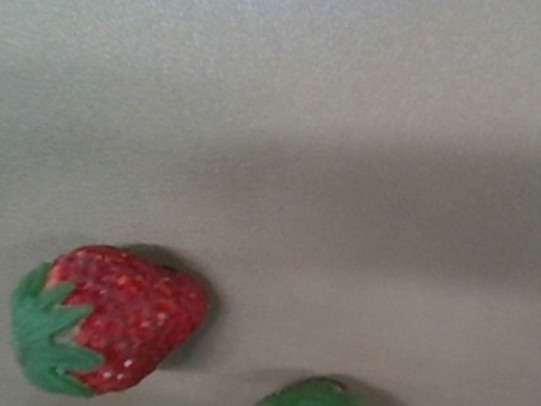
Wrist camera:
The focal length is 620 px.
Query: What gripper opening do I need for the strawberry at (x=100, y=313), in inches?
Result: 1.5 inches
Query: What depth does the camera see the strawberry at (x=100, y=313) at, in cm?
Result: 12.4 centimeters
